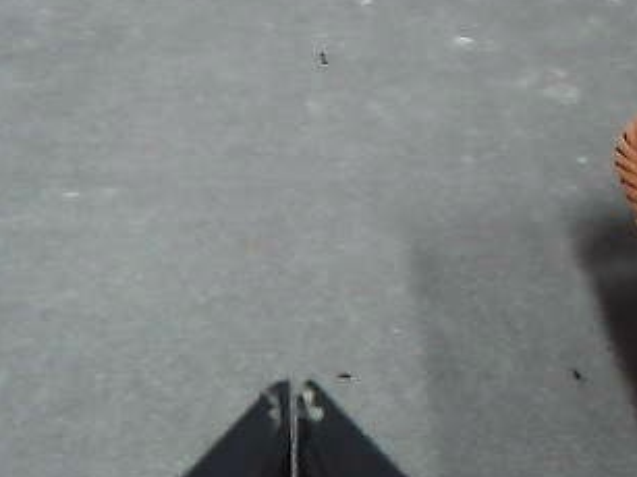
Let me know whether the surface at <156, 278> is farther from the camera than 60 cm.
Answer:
No
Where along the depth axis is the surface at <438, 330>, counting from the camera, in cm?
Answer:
Roughly 32.3 cm
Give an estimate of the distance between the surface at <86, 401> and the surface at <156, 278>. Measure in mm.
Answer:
Roughly 64 mm
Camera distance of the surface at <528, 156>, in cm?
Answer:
Roughly 41.3 cm
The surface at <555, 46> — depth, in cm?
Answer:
Roughly 50.6 cm
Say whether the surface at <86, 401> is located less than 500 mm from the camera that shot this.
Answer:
Yes
